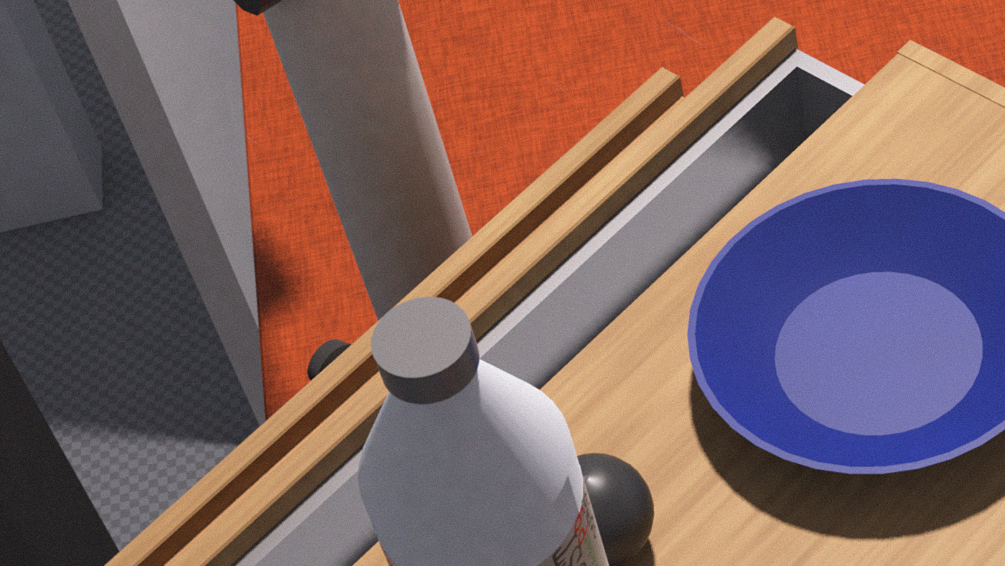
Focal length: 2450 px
Operator: Estimate the distance from the camera to the bottle at 468,455. (Unit: cm) Answer in JSON.
Robot: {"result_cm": 72.9}
Operator: Is the point at 787,449 less than 50 cm out from the lens? Answer in JSON.
Robot: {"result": false}
Operator: what is distance of the point at 1003,304 to the camera
(Unit: cm) Answer in JSON.
Robot: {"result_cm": 92.9}
Operator: closer one? the point at 1001,80 / the plate at 858,327
Answer in JSON.
Robot: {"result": "plate at 858,327"}
